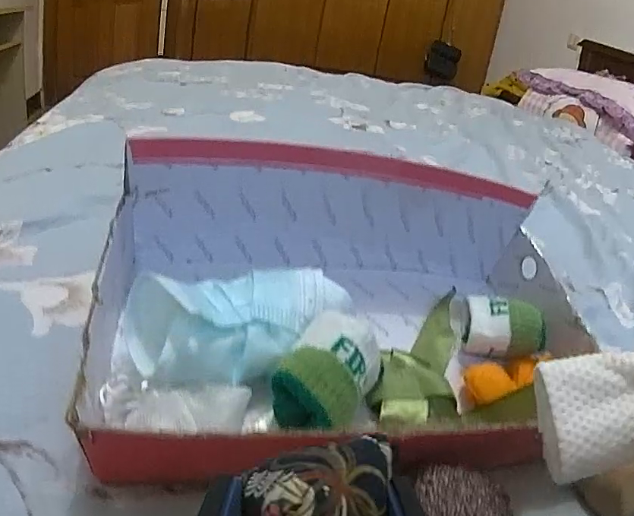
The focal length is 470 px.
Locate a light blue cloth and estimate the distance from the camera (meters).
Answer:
(228, 328), 0.220 meters

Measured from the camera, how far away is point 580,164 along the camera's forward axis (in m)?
0.987

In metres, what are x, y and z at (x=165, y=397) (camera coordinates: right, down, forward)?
(-0.067, 0.059, 0.189)

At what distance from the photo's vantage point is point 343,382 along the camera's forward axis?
0.198m

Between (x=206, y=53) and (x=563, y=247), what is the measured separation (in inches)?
112.73

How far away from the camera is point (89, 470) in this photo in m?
0.177

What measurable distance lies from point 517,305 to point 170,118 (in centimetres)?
53.8

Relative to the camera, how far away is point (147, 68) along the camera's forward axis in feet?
3.614

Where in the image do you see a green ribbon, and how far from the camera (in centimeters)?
[411,381], 23.9 centimeters

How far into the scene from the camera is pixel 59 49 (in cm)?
275.6

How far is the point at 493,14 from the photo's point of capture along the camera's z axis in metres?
2.762

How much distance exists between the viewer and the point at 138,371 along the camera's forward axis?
0.638ft

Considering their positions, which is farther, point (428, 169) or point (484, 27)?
point (484, 27)

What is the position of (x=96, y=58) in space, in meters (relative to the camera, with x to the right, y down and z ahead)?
(-1.509, -1.505, 2.844)

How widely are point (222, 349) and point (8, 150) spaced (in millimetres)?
517

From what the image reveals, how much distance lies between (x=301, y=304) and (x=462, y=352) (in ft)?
0.376

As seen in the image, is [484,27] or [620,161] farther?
[484,27]

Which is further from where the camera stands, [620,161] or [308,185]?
[620,161]

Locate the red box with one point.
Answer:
[304, 450]

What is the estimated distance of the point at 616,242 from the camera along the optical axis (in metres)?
0.550
